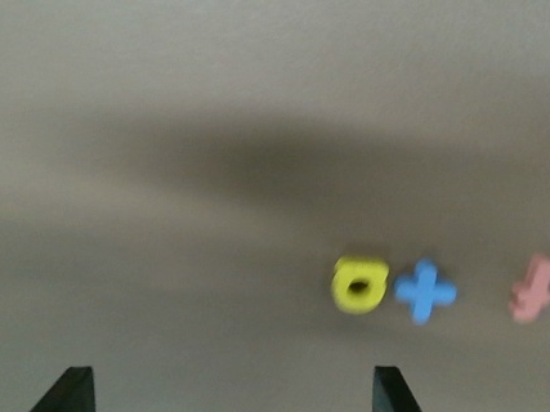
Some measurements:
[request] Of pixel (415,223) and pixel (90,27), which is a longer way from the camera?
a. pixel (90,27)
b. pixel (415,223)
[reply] b
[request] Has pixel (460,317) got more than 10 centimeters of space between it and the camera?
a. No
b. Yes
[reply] b
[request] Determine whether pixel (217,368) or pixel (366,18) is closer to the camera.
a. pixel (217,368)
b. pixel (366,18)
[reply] b
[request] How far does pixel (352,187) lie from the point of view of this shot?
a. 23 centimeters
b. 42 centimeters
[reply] a
